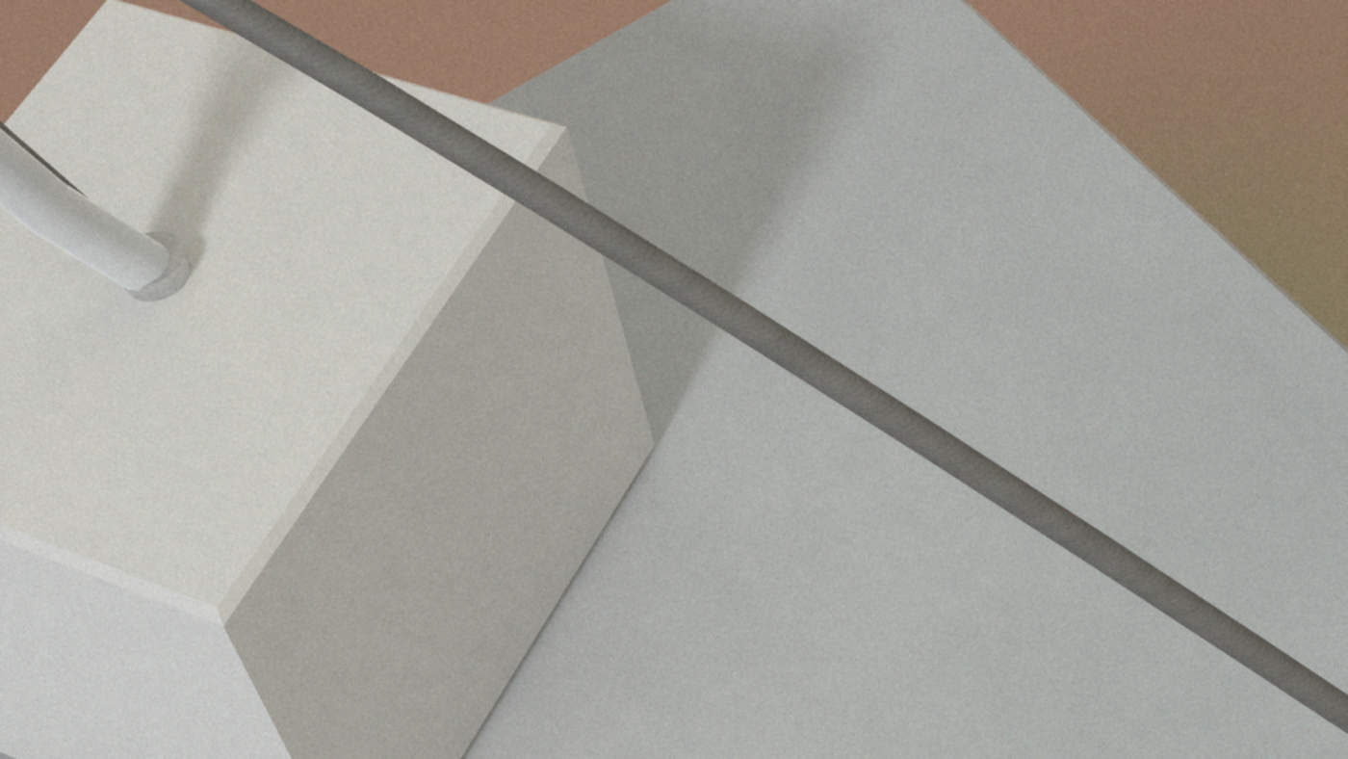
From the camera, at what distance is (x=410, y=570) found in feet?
1.82

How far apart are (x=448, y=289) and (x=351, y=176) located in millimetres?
37

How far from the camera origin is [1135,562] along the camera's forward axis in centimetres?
39.6

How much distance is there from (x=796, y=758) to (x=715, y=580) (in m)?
0.05

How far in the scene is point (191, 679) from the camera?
52.6 centimetres

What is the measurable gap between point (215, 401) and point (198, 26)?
102 mm

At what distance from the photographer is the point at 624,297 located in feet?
2.20

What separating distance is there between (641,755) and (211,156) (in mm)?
152

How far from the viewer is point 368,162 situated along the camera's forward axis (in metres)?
0.56

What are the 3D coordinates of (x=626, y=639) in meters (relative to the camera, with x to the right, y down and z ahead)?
(-0.010, 0.056, 0.612)

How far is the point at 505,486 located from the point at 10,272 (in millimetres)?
108

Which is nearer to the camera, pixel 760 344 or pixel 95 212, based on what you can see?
pixel 760 344

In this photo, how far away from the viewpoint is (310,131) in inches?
22.33

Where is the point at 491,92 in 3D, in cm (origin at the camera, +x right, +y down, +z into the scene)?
(-11.3, -17.8, 176.7)

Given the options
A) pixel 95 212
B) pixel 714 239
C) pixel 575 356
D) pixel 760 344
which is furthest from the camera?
pixel 714 239

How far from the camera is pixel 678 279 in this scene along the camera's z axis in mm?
377

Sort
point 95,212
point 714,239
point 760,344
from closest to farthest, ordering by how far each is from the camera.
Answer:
point 760,344, point 95,212, point 714,239

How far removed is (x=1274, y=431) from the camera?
24.34 inches

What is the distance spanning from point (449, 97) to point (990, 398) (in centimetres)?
14.8

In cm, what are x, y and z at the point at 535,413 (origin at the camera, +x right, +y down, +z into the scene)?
(-2.8, 0.7, 58.3)

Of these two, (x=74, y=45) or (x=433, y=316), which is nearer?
(x=433, y=316)

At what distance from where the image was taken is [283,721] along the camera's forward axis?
52.6 centimetres
